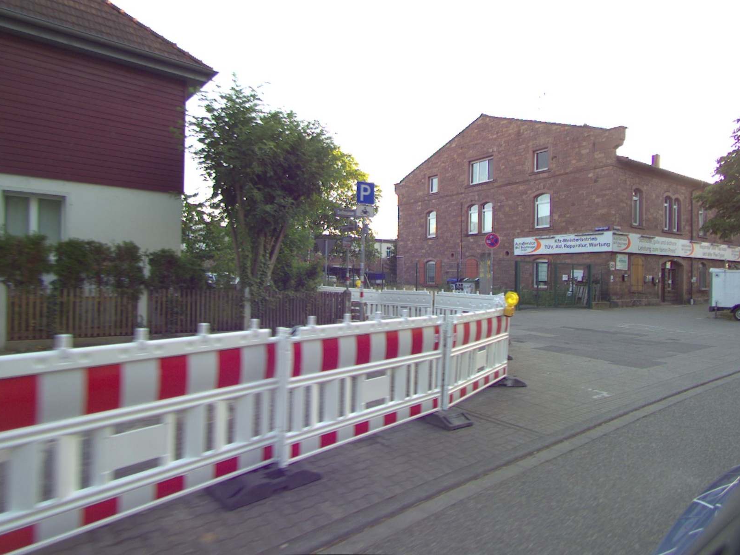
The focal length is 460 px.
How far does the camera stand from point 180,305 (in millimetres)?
9085

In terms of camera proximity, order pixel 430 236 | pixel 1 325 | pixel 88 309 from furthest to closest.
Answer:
pixel 430 236 > pixel 88 309 > pixel 1 325

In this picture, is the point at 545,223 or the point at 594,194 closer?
the point at 594,194

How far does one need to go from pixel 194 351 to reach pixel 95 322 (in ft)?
6.07

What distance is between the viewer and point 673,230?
2881 cm

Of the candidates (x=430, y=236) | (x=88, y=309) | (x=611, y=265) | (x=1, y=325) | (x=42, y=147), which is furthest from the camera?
(x=430, y=236)

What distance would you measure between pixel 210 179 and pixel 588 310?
17.6 metres

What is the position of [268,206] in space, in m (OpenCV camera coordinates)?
(-2.11, -1.43, 9.44)

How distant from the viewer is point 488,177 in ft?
105

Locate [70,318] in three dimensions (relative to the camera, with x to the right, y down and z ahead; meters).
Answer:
(-5.38, 0.71, 7.90)

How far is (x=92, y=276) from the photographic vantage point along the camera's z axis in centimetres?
812

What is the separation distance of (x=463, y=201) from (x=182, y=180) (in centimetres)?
2554

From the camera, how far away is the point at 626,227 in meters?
25.7

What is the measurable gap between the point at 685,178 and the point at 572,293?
1237 cm

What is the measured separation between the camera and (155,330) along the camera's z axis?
884cm

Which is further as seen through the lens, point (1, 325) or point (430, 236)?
point (430, 236)

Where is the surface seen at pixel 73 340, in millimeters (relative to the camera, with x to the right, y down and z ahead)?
(-5296, 1081, 7887)

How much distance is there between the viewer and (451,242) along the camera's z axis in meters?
34.4

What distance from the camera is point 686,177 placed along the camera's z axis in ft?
98.3

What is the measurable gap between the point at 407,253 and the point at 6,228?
32454 mm

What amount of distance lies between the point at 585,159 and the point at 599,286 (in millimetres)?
6817

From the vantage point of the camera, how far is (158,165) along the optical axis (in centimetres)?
1025

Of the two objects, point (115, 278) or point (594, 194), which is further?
point (594, 194)
